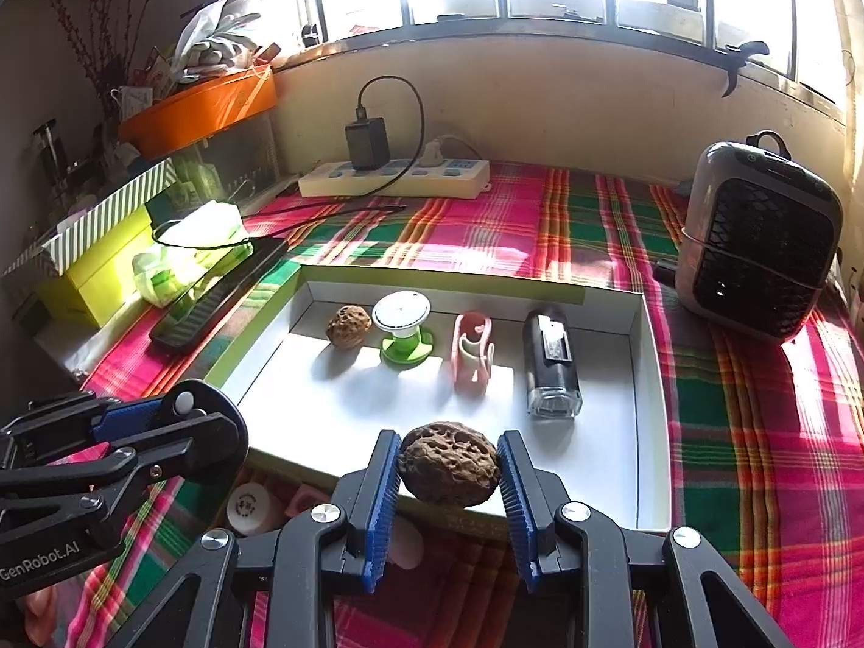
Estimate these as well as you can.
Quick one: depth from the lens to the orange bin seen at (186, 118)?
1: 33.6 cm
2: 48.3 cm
1
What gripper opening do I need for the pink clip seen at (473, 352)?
2.4 cm
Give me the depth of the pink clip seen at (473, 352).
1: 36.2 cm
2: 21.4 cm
2
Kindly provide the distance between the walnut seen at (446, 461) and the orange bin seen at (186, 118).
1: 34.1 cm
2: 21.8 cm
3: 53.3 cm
3
